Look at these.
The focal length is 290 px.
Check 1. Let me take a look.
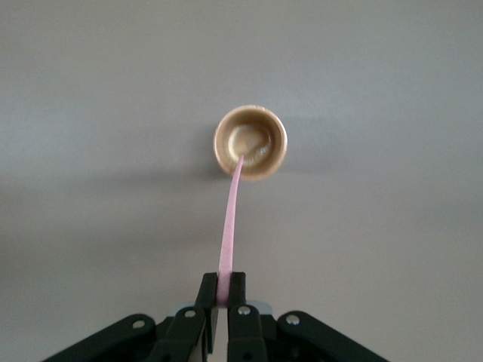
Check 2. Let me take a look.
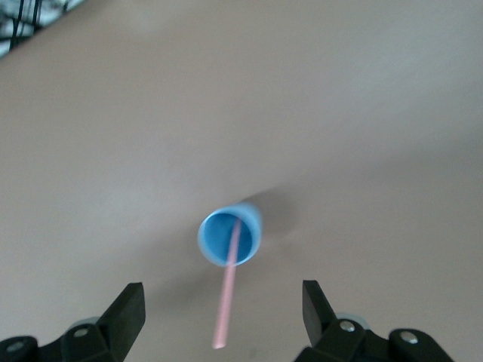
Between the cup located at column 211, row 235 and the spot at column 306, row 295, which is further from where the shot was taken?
The cup located at column 211, row 235.

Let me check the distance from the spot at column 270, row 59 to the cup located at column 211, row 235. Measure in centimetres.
Approx. 28.6 centimeters.

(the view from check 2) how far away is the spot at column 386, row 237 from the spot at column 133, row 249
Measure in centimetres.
Approx. 43.6 centimeters.

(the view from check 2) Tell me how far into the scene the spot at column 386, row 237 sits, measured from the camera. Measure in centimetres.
Approx. 45.2 centimeters.

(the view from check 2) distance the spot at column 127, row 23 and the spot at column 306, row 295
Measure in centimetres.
Approx. 52.5 centimeters.

